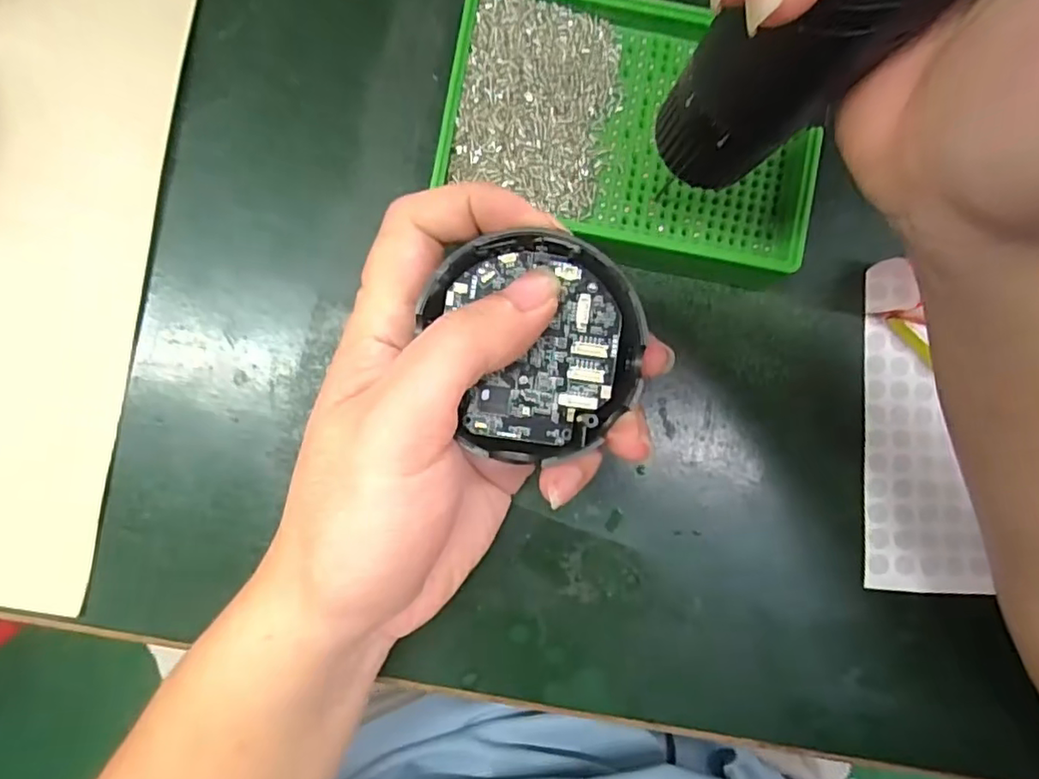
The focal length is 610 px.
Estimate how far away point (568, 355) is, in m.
0.185
